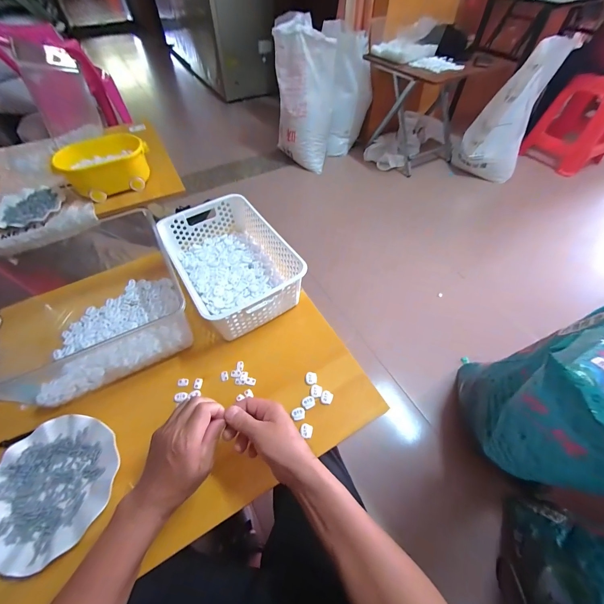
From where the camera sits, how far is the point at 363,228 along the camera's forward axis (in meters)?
1.975

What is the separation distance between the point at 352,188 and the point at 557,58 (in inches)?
46.15

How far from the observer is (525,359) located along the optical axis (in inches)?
27.79

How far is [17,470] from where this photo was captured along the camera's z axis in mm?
423

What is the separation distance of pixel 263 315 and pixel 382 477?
1.098m

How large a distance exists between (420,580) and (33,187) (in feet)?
4.241

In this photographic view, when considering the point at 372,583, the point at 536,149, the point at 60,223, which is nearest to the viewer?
the point at 372,583

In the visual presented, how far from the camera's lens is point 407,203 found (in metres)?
1.950

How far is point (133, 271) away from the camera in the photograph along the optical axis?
70.9cm

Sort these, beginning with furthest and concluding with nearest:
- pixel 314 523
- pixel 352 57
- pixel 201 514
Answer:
pixel 352 57 > pixel 201 514 > pixel 314 523

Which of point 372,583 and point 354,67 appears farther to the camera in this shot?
point 354,67

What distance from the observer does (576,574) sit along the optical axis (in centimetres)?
56.5

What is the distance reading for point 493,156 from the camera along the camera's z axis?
1647mm

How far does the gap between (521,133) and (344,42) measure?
3.626ft

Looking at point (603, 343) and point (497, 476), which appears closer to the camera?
point (603, 343)

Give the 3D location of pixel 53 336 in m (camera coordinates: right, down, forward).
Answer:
(-0.507, 0.069, 0.575)

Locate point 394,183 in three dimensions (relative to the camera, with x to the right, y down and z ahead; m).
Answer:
(0.618, -0.793, 1.893)

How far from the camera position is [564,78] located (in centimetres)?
163.4

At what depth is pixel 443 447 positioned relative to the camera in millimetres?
1047

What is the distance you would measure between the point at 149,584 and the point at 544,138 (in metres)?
2.653

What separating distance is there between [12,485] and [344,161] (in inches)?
80.79

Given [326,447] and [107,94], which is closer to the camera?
[326,447]

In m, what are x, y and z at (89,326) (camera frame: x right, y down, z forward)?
(-0.429, 0.049, 0.570)
